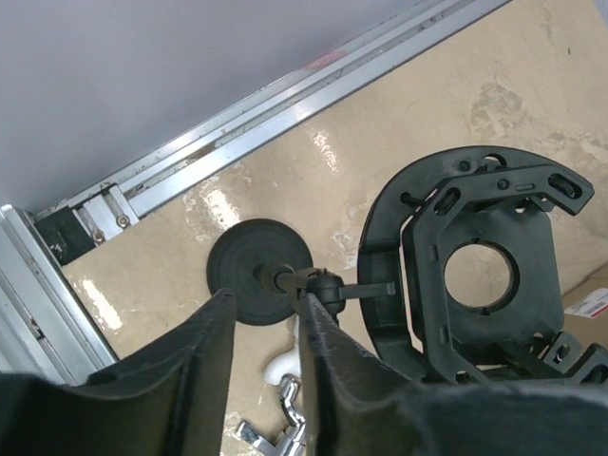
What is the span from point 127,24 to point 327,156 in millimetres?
248

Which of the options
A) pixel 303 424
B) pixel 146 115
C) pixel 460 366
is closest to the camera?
pixel 460 366

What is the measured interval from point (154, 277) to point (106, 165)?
127 mm

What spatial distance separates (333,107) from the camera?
0.454 meters

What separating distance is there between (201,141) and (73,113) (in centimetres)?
16.2

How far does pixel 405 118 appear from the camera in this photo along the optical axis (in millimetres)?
468

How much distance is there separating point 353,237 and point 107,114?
0.267m

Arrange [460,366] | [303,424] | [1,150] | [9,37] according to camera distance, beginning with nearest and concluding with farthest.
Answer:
1. [460,366]
2. [9,37]
3. [1,150]
4. [303,424]

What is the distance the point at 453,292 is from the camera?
466mm

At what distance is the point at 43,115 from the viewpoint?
277 millimetres

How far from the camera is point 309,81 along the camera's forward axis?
0.473 meters

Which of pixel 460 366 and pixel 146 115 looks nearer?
pixel 460 366

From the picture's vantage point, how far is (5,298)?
375 millimetres

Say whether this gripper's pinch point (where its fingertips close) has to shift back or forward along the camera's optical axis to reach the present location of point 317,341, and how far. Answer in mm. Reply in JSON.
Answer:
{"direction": "back", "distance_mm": 53}

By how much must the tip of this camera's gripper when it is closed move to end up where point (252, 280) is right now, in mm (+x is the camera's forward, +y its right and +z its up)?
(264, -39, -28)

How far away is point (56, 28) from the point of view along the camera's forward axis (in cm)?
21.4

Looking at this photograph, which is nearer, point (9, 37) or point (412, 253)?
point (412, 253)

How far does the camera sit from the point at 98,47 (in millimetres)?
247

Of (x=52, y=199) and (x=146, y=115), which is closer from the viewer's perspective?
(x=146, y=115)

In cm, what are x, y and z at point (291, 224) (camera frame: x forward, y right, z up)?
(43.6, -1.4, 0.3)

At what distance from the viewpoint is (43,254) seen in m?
0.386

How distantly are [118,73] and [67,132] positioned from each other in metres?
0.072

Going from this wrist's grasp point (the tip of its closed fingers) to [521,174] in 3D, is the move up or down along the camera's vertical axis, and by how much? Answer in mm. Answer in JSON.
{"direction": "up", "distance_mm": 45}

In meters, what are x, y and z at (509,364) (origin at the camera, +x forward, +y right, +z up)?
(0.171, 0.086, -0.057)

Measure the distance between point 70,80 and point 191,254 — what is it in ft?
0.660

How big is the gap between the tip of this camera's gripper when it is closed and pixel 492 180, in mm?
91

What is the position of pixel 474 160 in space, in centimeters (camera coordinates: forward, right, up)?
(15.9, 6.5, 2.6)
